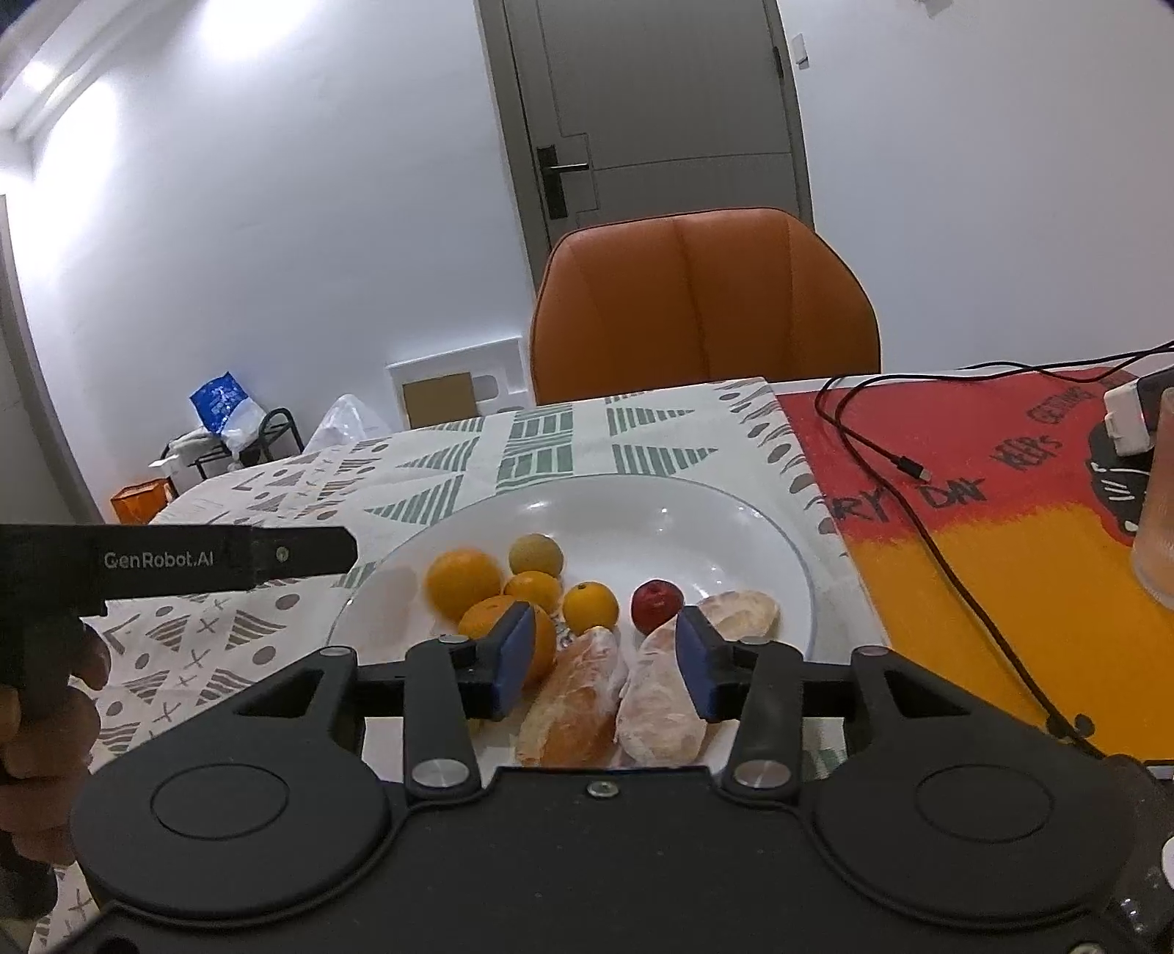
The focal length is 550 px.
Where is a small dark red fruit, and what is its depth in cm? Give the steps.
Position in the image: (658, 601)
Opposite edges: (632, 618), (676, 588)
Apparent size = √((676 - 632)² + (618 - 588)²) = 53 px
True size ≈ 2.4 cm
Distance = focal length × true size / apparent size = 550 × 2.4 / 53 = 24.9 cm
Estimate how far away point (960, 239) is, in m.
0.785
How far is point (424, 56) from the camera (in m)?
1.250
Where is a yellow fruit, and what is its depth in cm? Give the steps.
Position in the image: (588, 604)
Opposite edges: (562, 612), (616, 601)
Apparent size = √((616 - 562)² + (612 - 601)²) = 55 px
True size ≈ 2.5 cm
Distance = focal length × true size / apparent size = 550 × 2.5 / 55 = 25.0 cm
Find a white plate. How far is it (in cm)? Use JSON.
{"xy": [621, 531], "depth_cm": 29.1}
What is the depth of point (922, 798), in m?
0.046
